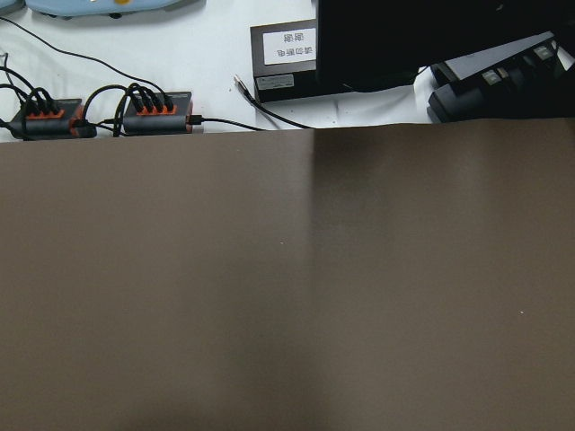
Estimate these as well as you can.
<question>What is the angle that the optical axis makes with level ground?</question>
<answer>74 deg</answer>
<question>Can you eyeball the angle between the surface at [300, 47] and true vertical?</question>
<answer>89 deg</answer>
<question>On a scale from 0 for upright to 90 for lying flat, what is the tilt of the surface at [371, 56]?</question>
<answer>3 deg</answer>
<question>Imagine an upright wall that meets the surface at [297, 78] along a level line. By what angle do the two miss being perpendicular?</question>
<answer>88 deg</answer>
